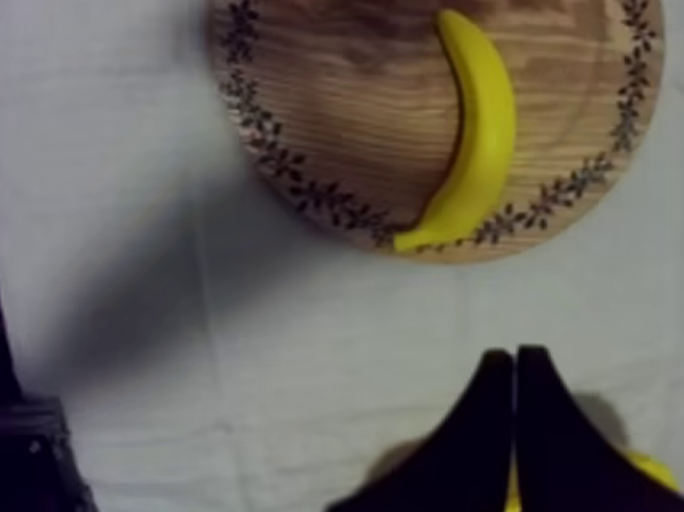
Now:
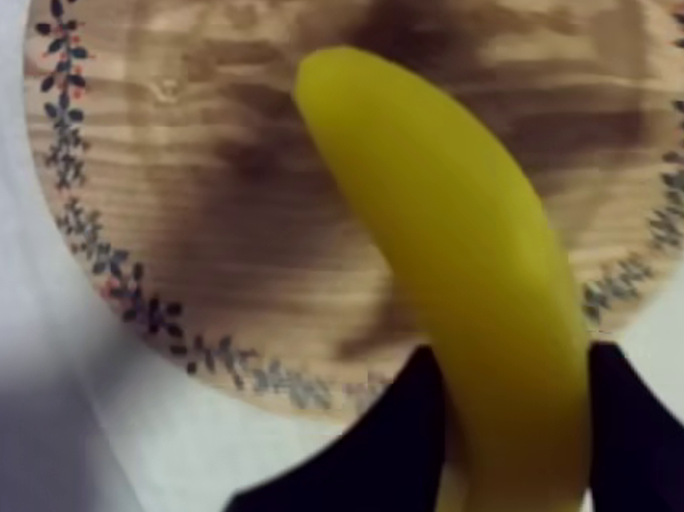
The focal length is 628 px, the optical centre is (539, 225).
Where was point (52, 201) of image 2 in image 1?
[219, 70]
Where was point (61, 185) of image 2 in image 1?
[231, 60]
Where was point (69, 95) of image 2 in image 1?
[250, 1]
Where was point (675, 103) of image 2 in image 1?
[624, 58]
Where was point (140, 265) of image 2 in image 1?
[279, 124]
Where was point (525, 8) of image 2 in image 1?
out of view
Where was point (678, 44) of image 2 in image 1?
[624, 22]
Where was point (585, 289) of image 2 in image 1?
[572, 174]
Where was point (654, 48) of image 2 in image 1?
[610, 24]
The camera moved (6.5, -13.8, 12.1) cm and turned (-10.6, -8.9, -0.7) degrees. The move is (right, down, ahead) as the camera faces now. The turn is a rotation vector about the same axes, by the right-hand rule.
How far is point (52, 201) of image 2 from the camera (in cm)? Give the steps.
Same point in image 1: (219, 70)
Lens distortion: too large to triangulate
Estimated depth ≈ 19.6 cm
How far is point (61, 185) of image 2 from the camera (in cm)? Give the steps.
Same point in image 1: (231, 60)
Lens distortion: too large to triangulate
Estimated depth ≈ 19.5 cm
